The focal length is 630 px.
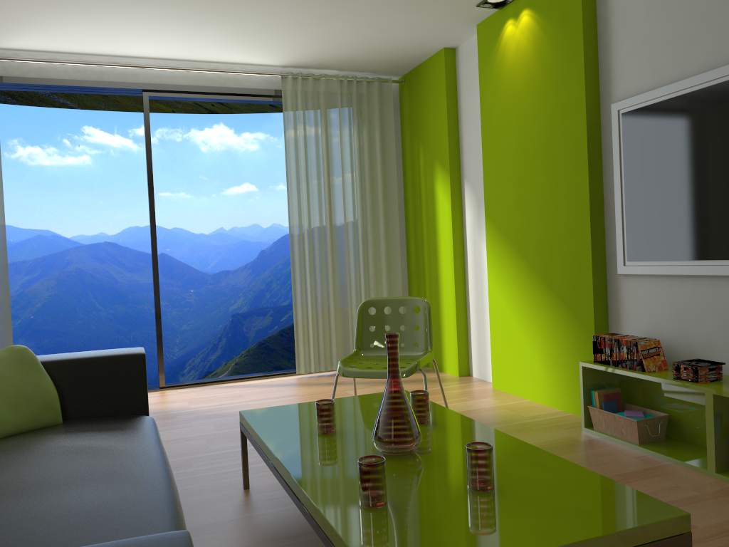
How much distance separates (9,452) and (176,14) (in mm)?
2991

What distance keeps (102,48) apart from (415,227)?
2.89 metres

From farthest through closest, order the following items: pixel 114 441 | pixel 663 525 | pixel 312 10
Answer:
1. pixel 312 10
2. pixel 114 441
3. pixel 663 525

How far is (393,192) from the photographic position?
569cm

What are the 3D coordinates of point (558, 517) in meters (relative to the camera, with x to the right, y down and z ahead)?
(0.47, 0.60, 1.54)

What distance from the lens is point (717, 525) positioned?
87.6 inches

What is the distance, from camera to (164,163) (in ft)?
36.2

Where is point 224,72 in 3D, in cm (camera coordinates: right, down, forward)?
(-114, -164, 515)

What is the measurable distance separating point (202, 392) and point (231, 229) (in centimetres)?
670

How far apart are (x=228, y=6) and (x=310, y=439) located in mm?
2938

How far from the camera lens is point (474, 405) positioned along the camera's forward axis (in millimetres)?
4123

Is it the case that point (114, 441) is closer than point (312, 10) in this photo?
Yes

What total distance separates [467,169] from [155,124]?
7.67m

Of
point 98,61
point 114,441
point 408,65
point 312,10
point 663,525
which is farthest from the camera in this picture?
point 408,65

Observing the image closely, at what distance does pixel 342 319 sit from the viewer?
5544 mm

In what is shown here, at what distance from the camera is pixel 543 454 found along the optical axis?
2018 mm

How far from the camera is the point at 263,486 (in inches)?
112

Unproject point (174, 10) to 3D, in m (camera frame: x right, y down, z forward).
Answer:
(-1.21, -1.68, 4.03)

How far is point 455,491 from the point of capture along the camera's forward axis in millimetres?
1742

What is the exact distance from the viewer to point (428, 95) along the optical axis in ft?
17.4

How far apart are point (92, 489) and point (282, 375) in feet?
12.0

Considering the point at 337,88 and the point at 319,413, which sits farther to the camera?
the point at 337,88

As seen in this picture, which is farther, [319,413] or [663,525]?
[319,413]
